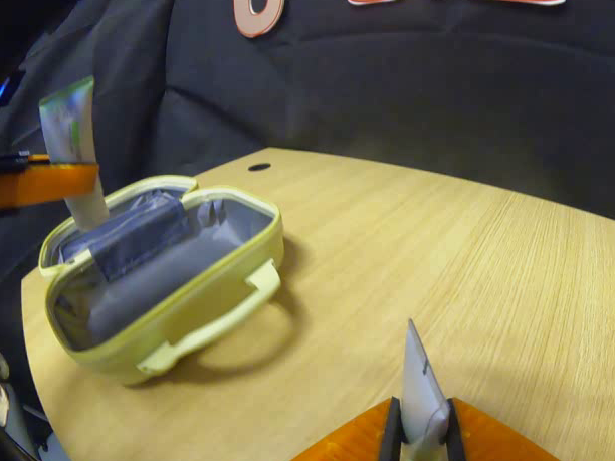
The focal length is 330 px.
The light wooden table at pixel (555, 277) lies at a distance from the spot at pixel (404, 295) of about 0.178 m.
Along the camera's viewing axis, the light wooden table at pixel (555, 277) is 0.277 m out.
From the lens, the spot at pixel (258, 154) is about 0.856 m away.
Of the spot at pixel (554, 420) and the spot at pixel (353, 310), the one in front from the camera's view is the spot at pixel (554, 420).
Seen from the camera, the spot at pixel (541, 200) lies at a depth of 0.432 m.
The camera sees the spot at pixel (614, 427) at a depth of 0.112 m.
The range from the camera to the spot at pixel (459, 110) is 0.457 m.
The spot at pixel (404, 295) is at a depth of 0.307 m.
